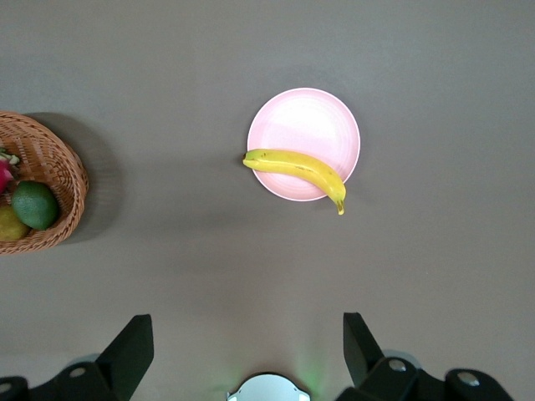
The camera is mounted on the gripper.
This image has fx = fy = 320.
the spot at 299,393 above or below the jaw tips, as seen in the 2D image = below
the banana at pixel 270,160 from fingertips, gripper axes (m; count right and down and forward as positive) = (0.02, -0.08, 0.39)
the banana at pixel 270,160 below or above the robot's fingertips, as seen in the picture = above
